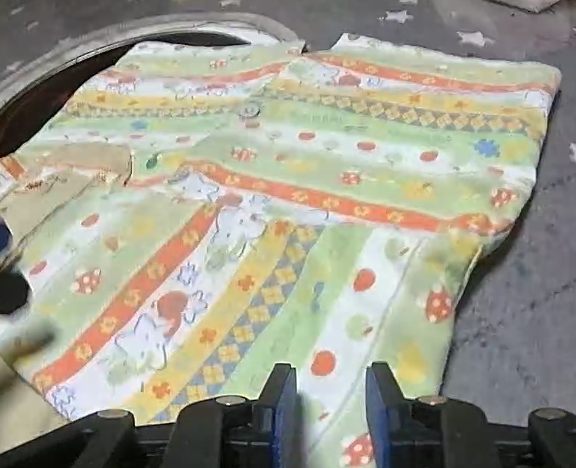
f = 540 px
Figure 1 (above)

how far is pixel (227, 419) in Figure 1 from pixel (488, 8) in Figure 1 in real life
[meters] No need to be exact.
Around 0.43 m
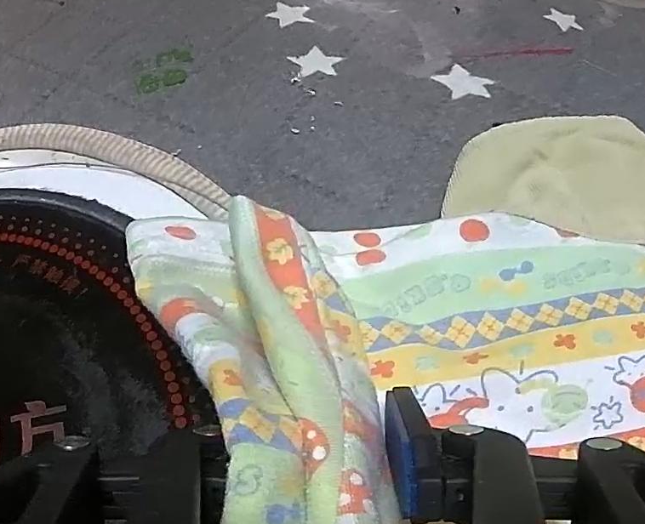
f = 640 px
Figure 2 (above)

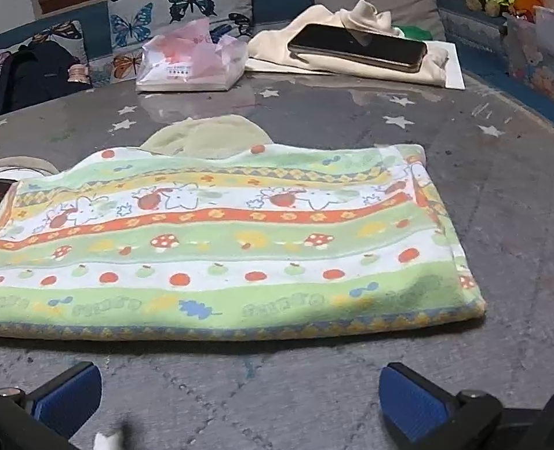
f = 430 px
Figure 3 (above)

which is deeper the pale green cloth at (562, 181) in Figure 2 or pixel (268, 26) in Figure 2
Pixel (268, 26) in Figure 2
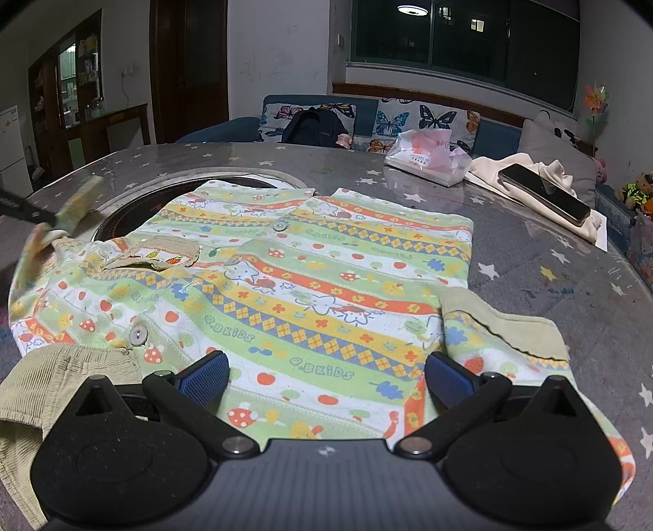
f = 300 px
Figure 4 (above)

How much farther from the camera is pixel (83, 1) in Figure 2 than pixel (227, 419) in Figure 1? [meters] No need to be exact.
0.23 m
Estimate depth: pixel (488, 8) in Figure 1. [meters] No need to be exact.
Around 0.41 m
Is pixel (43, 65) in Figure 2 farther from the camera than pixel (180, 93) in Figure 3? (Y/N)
N
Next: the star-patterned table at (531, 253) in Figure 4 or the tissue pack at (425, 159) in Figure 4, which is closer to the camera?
The star-patterned table
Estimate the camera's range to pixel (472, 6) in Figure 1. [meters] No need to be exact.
Around 0.42 m
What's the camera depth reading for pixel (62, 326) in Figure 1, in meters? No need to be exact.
Around 0.20 m
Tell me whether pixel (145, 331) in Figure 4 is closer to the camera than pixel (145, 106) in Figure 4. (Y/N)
Y
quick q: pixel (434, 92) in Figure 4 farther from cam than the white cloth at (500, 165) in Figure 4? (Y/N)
Y
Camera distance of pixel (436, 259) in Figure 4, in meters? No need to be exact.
Around 0.23 m
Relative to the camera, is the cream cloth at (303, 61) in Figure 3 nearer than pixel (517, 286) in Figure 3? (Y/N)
N
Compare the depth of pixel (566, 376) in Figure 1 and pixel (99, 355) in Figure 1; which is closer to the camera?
Pixel (566, 376) in Figure 1
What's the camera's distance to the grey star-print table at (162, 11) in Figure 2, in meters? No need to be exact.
Around 0.32 m
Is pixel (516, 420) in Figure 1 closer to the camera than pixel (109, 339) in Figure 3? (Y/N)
Y
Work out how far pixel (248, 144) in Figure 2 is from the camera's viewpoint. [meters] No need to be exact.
Around 0.26 m
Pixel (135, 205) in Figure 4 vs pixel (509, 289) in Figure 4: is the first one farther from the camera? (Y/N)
Y
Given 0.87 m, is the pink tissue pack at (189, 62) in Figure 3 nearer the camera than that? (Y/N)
Y
